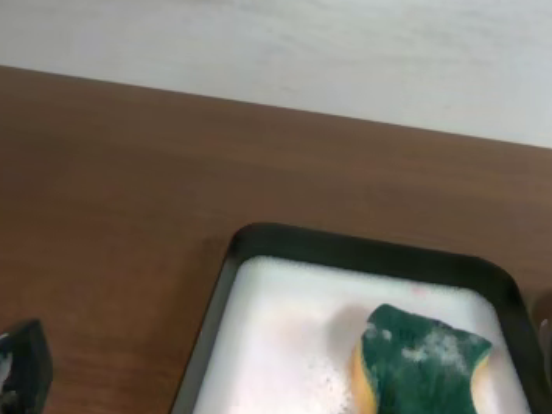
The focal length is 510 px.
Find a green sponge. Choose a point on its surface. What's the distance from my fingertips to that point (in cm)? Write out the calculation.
Where the fingertips would meet: at (297, 343), depth ≈ 9.5 cm
Green sponge: at (417, 357), depth ≈ 26.8 cm
Ahead = object depth − fingertip depth = 26.8 − 9.5 = 17.3 cm
Right of the fingertips ≈ 6.2 cm
Down from the fingertips ≈ 6.9 cm
Total distance = √(ahead² + right² + down²) = √(17.3² + 6.2² + 6.9²) = 19.6 cm
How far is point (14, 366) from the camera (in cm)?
8.4
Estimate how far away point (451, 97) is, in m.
0.602
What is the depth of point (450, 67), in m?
0.586
